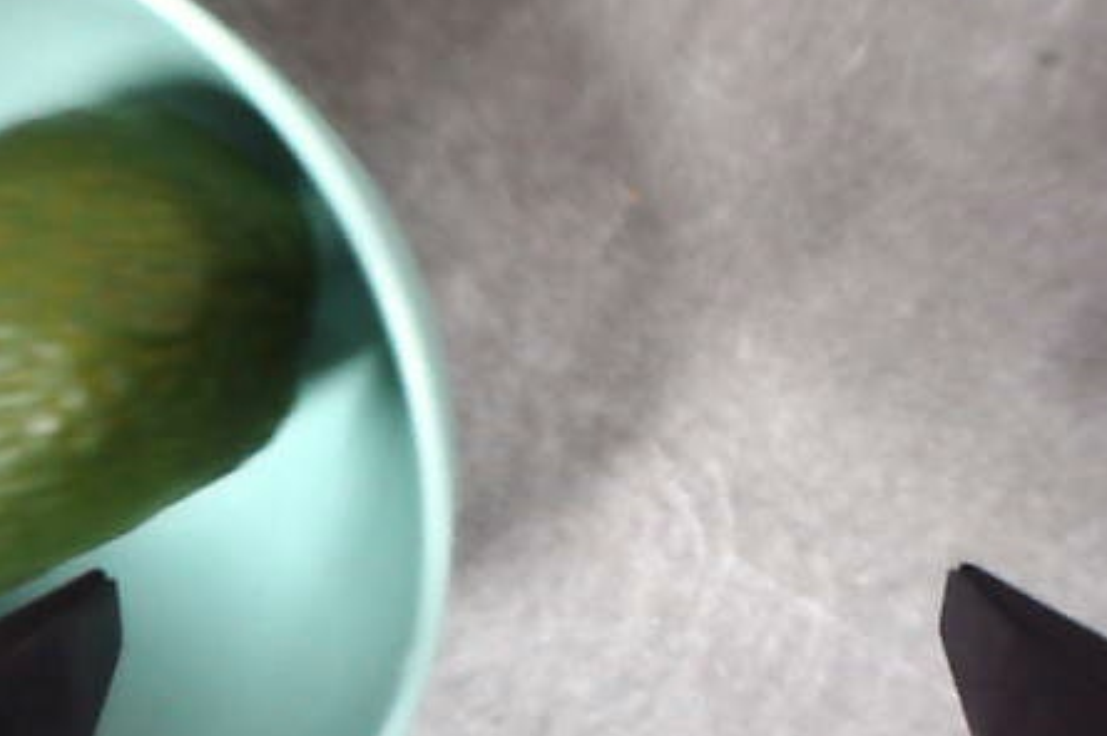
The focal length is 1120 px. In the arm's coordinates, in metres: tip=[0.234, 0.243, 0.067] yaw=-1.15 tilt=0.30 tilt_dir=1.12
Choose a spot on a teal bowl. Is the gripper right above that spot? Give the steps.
Teal bowl: at (416, 416)
Where the gripper would land: (594, 489)
Error right in the picture ≈ -0.011 m
Error up in the picture ≈ 0.022 m
Picture right, in the arm's axes = (cos(yaw), sin(yaw)) = (cos(-1.15), sin(-1.15)) = (0.408, -0.913)
Picture up, in the arm's axes = (-sin(yaw), cos(yaw)) = (0.913, 0.408)
Move = error right × picture right + error up × picture up = -0.011 × (0.408, -0.913) + 0.022 × (0.913, 0.408) = (0.016, 0.019) m
New position = tip + move = (0.234, 0.243) + (0.016, 0.019) = (0.250, 0.262) m
Length of the move = √(0.016² + 0.019²) = 0.025 m
Lined up (within 0.02 m)? 0.025 ≥ 0.02, so no
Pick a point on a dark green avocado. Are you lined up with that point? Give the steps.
Dark green avocado: at (13, 386)
Where the gripper would land: (594, 489)
Error right in the picture ≈ -0.056 m
Error up in the picture ≈ 0.023 m
Picture right, in the arm's axes = (cos(yaw), sin(yaw)) = (cos(-1.15), sin(-1.15)) = (0.408, -0.913)
Picture up, in the arm's axes = (-sin(yaw), cos(yaw)) = (0.913, 0.408)
Move = error right × picture right + error up × picture up = -0.056 × (0.408, -0.913) + 0.023 × (0.913, 0.408) = (-0.002, 0.061) m
New position = tip + move = (0.234, 0.243) + (-0.002, 0.061) = (0.232, 0.304) m
Length of the move = √((-0.002)² + 0.061²) = 0.061 m
Lined up (within 0.02 m)? 0.061 ≥ 0.02, so no
